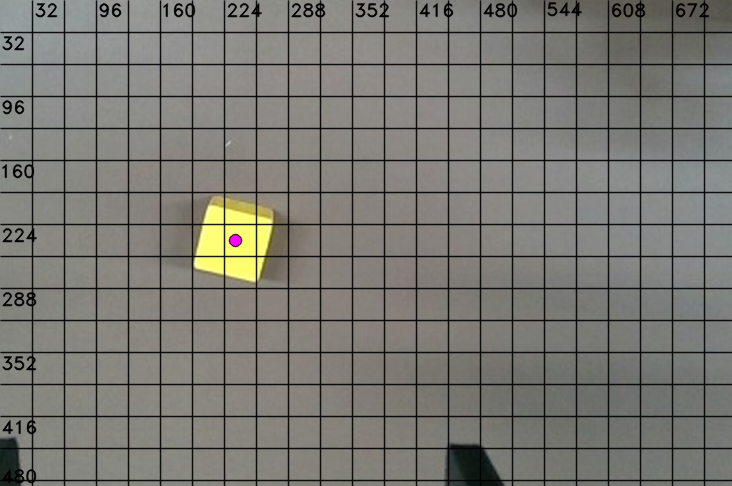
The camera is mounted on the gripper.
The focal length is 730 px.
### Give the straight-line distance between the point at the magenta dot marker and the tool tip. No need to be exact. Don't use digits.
Thirty-seven centimetres

